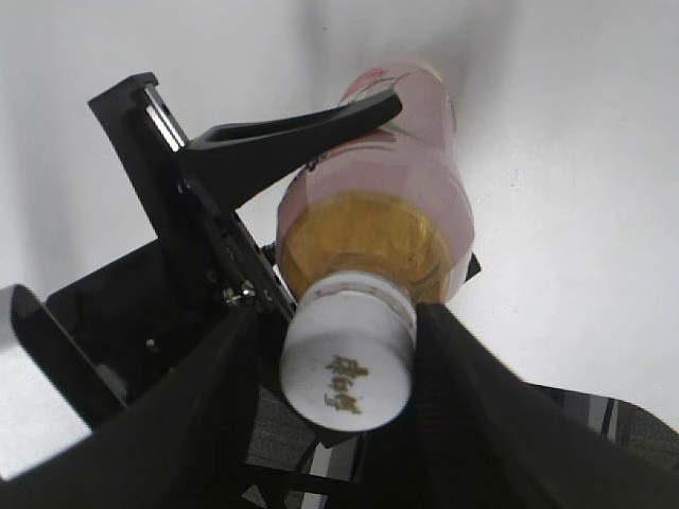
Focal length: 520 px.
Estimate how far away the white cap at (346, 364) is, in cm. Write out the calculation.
Actual span ≈ 3.6 cm
Edge pixels: (341, 429), (354, 272)
Span in pixels = sqrt((354 - 341)^2 + (429 - 272)^2) = 158 px
Distance from the camera = focal length * actual span / span in pixels = 520 * 3.6 / 158 = 11.8 cm
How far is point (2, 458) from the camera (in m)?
0.133
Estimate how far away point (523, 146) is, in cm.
29.3
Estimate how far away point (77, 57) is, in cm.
38.6
